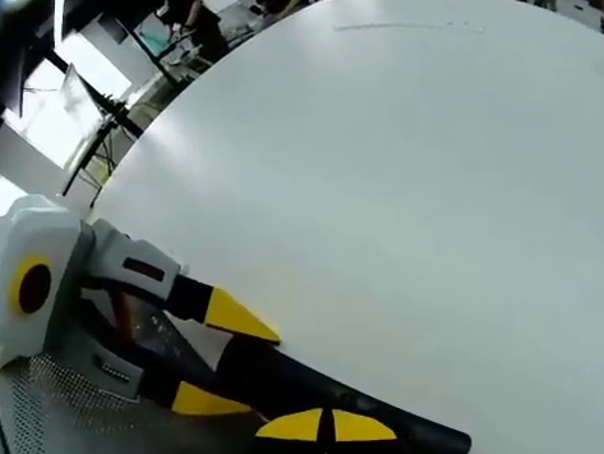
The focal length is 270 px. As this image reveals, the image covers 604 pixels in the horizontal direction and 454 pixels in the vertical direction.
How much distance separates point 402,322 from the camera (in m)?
0.136

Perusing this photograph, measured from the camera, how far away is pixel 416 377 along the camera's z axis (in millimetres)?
116

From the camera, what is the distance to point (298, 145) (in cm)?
26.5

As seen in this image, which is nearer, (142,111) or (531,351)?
(531,351)

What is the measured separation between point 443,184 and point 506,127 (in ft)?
0.322

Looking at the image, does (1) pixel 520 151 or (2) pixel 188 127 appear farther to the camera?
(2) pixel 188 127

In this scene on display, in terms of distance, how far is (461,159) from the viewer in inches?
6.99

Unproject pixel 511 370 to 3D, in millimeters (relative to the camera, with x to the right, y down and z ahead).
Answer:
(110, 70, 95)

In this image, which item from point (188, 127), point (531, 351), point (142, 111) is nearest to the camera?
point (531, 351)

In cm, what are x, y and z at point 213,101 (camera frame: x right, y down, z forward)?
(-17.4, -25.4, 47.6)

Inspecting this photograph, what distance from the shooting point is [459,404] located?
0.323 ft

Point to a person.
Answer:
(188, 9)

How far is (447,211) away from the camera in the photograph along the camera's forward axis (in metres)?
0.161

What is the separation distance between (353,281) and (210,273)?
0.126m

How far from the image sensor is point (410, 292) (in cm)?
14.4

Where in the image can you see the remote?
(430, 443)

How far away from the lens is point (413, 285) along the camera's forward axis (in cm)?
14.5

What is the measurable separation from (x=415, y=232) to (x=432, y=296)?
4.4 cm

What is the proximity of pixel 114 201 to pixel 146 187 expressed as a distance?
0.152 m
